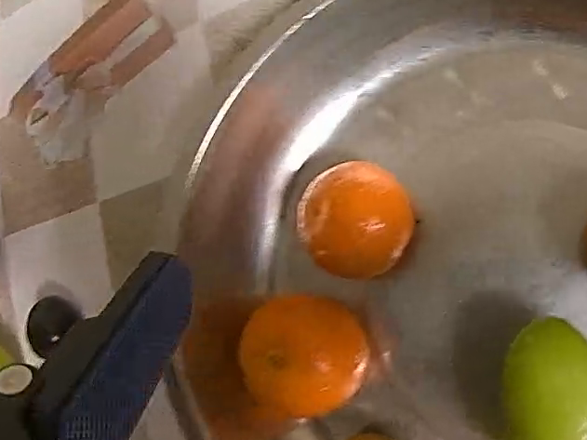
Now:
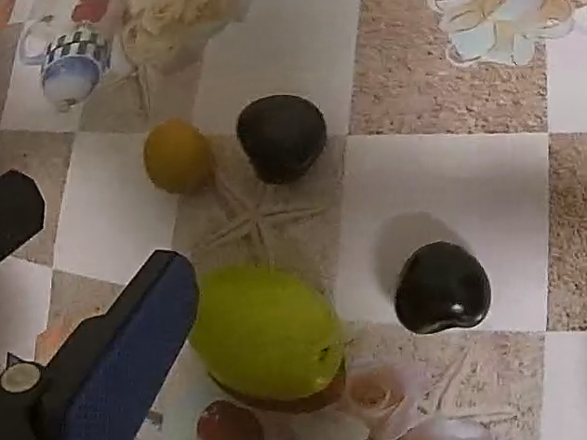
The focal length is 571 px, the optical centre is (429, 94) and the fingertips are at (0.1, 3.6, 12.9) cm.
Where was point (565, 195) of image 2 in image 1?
[114, 245]
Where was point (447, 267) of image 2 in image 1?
[42, 314]
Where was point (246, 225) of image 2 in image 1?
out of view
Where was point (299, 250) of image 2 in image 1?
[0, 324]
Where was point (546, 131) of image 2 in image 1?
[97, 201]
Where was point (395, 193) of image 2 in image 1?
[31, 270]
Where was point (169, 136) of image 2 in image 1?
out of view
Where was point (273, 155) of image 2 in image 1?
out of view
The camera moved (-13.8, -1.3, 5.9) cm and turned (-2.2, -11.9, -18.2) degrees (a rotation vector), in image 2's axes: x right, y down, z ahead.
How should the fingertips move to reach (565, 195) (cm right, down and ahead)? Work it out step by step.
In image 1: (114, 245)
Lens distortion: too large to triangulate
Estimated depth ≈ 16.9 cm
Right of the camera = (x − centre x) × depth ÷ focal length = (565 − 429) × 16.9 ÷ 571 = 4.0 cm
Down from the camera = (y − centre y) × depth ÷ focal length = (195 − 94) × 16.9 ÷ 571 = 3.0 cm
From the fingertips = (right, down, depth) − fingertips = (4.0, 3.0, 16.9) − (0.1, 3.6, 12.9) = (3.9, -0.6, 4.0) cm
If I closed now, would that point be between the fingertips? no
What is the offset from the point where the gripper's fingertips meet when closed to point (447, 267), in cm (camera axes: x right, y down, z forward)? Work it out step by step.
In image 1: (42, 314)
Lens distortion: too large to triangulate
Estimated depth ≈ 15.0 cm
Right of the camera ≈ 0.5 cm
Down from the camera ≈ 4.7 cm
From the fingertips = (right, down, depth) − fingertips = (0.5, 4.7, 15.0) − (0.1, 3.6, 12.9) = (0.4, 1.1, 2.1) cm
If I closed now, would that point be between the fingertips? no
